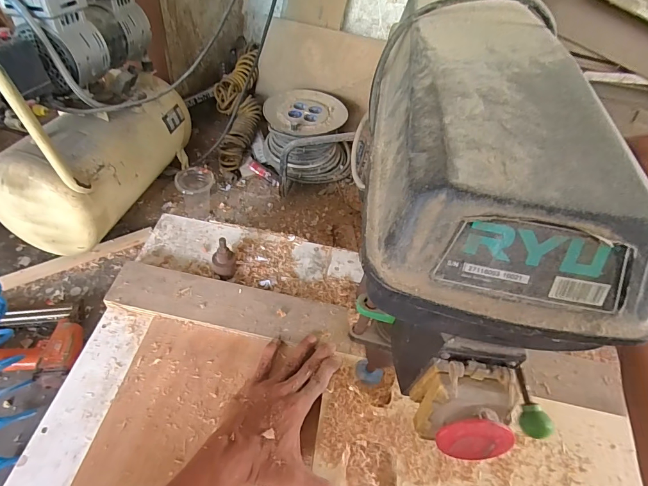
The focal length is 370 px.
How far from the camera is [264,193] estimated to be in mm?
1003

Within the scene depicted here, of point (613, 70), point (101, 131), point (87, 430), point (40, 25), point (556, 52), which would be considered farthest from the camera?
point (613, 70)

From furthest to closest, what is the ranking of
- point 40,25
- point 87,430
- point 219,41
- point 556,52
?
1. point 219,41
2. point 40,25
3. point 87,430
4. point 556,52

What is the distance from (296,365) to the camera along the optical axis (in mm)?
463

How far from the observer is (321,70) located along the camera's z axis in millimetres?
1045

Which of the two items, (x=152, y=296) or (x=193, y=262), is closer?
(x=152, y=296)

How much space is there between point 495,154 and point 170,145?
856mm

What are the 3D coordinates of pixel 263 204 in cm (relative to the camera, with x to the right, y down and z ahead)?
(-16.6, -10.2, 97.7)

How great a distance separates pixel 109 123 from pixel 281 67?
564mm

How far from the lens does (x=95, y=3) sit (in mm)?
681

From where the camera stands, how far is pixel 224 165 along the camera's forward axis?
1.016m

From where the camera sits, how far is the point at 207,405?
43.4 cm

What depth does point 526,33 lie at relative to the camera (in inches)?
12.39

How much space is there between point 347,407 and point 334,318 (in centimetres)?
12.2

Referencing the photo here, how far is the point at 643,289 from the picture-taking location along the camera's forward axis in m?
0.188

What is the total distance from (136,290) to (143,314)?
0.037 m

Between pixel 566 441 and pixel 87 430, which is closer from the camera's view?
pixel 87 430

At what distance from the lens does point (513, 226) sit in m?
0.177

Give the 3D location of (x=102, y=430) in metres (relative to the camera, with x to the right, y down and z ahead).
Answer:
(-0.256, 0.215, 0.398)

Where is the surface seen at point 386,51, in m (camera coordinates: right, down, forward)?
(0.052, -0.164, 0.324)

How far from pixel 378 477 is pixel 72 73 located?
0.777m

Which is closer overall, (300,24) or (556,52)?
(556,52)

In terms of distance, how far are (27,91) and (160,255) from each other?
1.112ft
